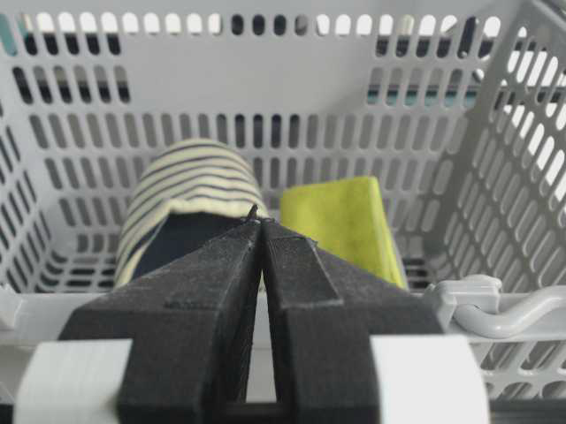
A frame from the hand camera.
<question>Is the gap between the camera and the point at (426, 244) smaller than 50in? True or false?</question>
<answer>true</answer>
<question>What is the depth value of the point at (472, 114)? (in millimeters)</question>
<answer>462mm</answer>
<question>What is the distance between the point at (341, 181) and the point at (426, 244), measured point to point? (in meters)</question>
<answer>0.151m</answer>
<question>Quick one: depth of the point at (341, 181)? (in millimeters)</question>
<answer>440mm</answer>
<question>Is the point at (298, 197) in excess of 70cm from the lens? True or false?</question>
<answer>false</answer>
